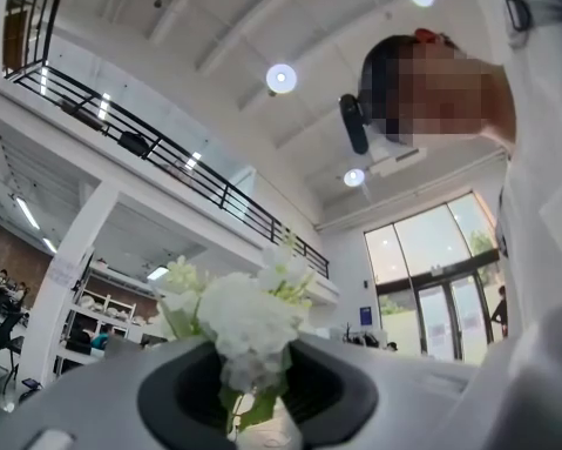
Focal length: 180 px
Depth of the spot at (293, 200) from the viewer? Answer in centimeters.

522.9 cm.

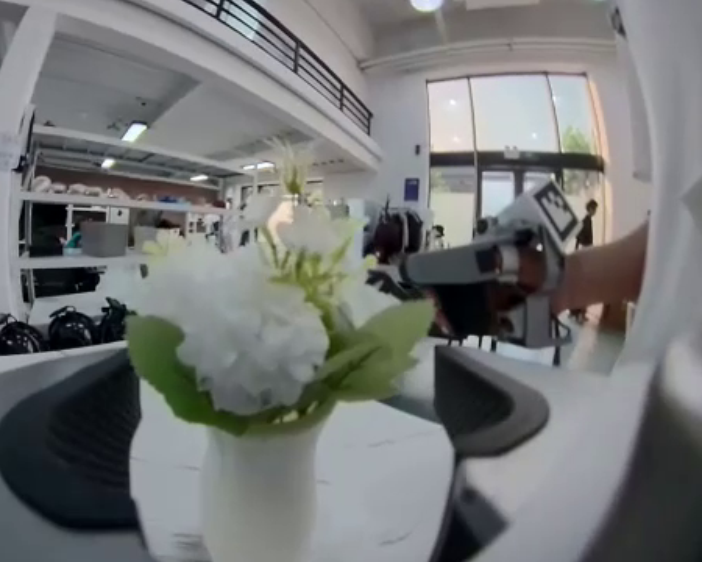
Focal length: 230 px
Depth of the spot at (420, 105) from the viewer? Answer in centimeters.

418.5 cm.

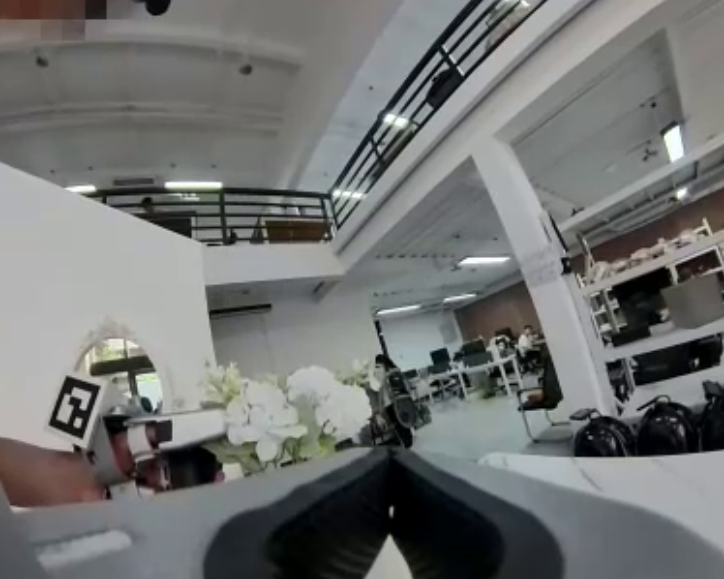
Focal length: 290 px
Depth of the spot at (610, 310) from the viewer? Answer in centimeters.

173.6 cm.

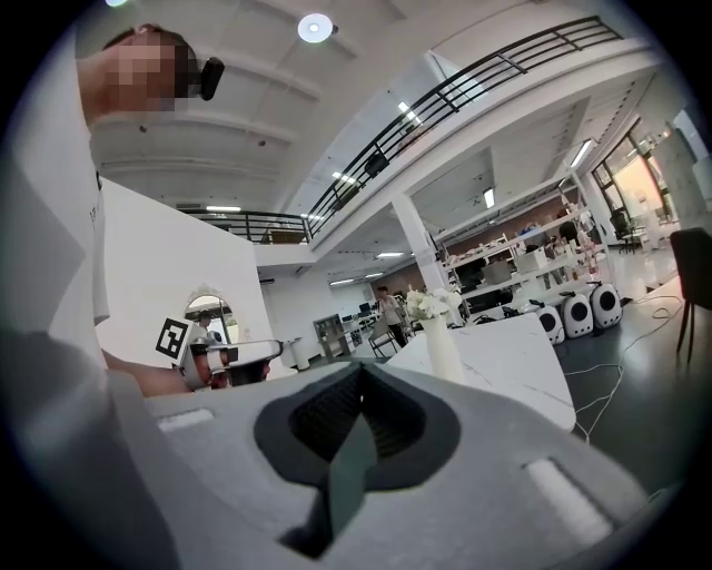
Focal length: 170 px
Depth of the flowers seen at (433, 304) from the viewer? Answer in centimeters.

42.1 cm.

